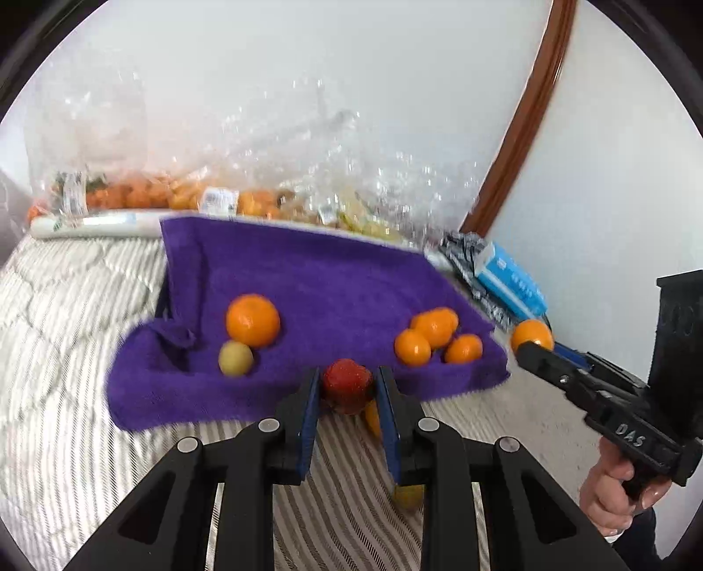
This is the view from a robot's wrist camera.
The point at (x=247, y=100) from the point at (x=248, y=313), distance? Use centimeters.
32.4
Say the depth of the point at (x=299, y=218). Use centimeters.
35.5
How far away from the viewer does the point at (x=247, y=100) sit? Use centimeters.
28.5
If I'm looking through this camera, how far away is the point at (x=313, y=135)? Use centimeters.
36.1
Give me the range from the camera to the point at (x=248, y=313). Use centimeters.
18.6
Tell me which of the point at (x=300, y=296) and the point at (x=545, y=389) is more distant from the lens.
point at (x=545, y=389)
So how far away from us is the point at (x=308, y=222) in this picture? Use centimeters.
35.6
